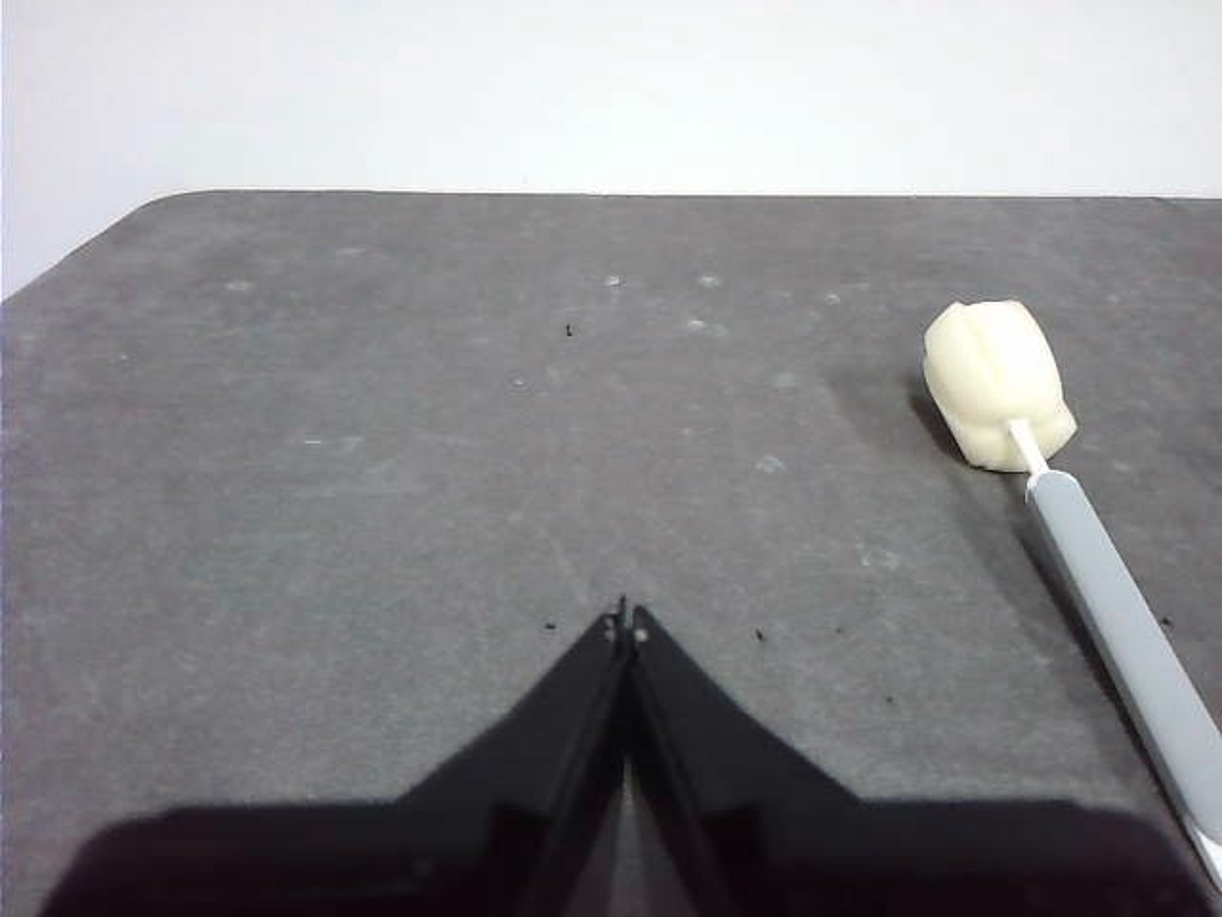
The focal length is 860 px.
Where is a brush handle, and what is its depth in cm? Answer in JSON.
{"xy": [1180, 736], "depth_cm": 24.8}
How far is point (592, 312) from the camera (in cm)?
52.2
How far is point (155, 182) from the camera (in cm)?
70.7
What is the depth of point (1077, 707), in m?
0.27
